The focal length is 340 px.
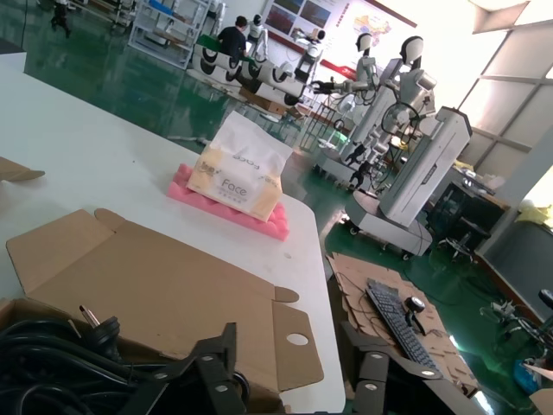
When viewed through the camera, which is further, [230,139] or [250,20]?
[250,20]

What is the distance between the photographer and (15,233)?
0.382 meters

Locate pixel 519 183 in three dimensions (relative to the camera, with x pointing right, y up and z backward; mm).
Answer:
(2131, 222, -2950)

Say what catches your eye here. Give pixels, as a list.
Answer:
- cables (52,350)

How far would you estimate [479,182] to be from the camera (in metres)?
3.385

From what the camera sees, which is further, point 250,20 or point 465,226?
point 250,20

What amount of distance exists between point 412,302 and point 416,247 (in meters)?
1.248

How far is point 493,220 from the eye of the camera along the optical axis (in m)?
3.002

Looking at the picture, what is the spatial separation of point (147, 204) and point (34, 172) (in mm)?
159

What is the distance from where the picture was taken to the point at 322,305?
0.520 m

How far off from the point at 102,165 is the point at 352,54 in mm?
5144

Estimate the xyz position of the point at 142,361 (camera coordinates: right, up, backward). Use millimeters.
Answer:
(-108, -122, -268)

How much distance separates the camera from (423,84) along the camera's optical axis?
6.576 feet

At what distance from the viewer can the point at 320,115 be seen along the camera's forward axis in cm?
441.5

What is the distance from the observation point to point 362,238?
2.593m

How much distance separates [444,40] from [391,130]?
3.496m

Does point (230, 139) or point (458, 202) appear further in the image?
point (458, 202)

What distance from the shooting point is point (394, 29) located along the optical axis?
16.001ft
